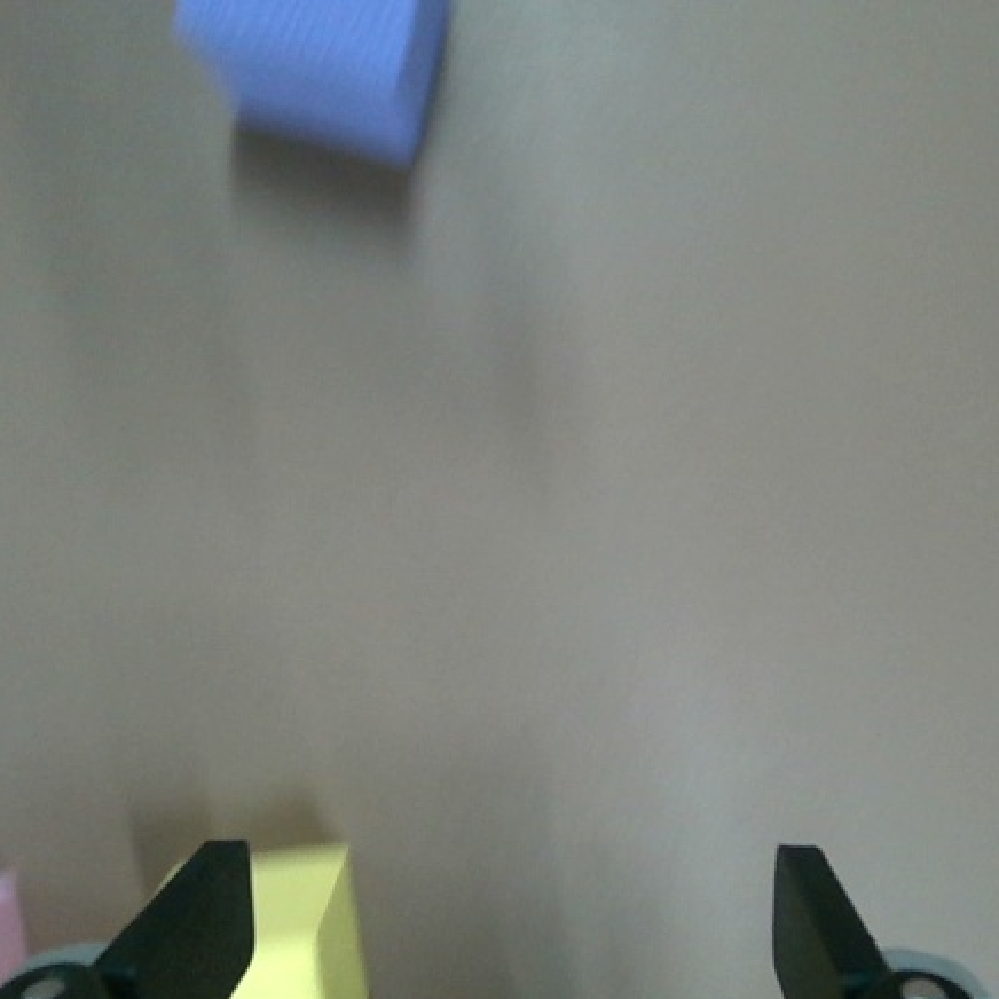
Operator: Is the purple block near (317, 69) to the gripper's left or to its right?
Robot: left
Operator: As viewed from the wrist camera, by how much is the purple block near (317, 69) above or below the gripper's line? Measure in centimetres.
Robot: up 18.6
Operator: How far forward along the tool axis does the purple block near (317, 69) sit relative to the gripper's fingertips? Measure in centimetres.
Robot: 8.6
